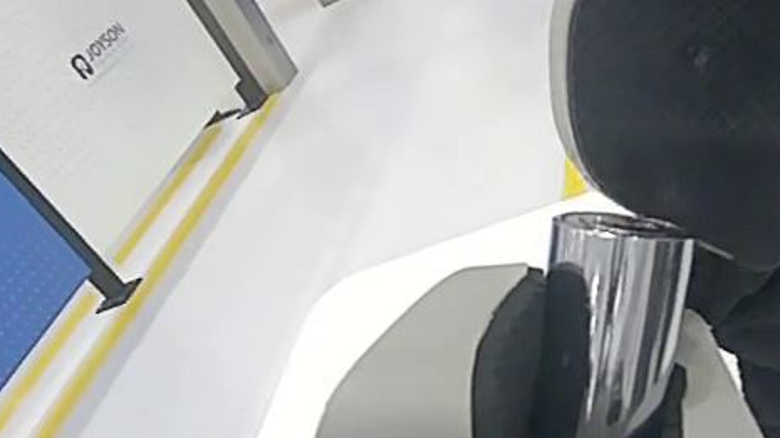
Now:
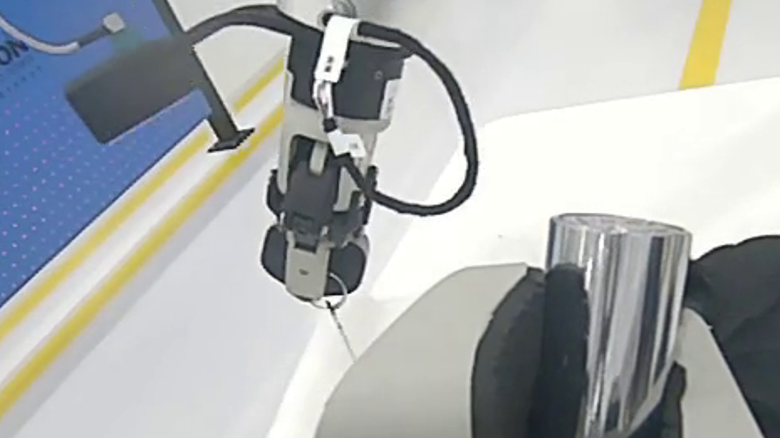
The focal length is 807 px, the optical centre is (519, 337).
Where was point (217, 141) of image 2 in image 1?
[103, 300]
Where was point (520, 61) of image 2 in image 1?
[404, 152]
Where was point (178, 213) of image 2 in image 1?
[76, 388]
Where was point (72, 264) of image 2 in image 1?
out of view
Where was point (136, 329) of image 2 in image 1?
out of view
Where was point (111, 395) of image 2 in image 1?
out of view
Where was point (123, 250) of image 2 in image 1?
out of view
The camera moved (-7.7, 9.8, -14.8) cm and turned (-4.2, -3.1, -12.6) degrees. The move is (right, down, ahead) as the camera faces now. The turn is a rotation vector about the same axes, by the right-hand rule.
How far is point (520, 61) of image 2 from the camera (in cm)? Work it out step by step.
Same point in image 1: (404, 152)
Lens distortion: small
Without the rotation = (404, 152) rotated by (4.2, 3.1, 12.6) degrees = (496, 74)
Disparity in x = 496 - 520 = -24 px
Pixels from centre = 496 - 519 = -23 px
Depth = (focal length · move right - pixels from centre · move ahead) / disparity = (807 · (-7.7) - (-23) · (-14.8)) / (-24) = (-6213.9 - 340.4) / (-24) = -6554.3 / (-24) = 273.1 cm
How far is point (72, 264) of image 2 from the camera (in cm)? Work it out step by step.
Same point in image 1: out of view, so can't triangulate
Depth ≈ 245.6 cm
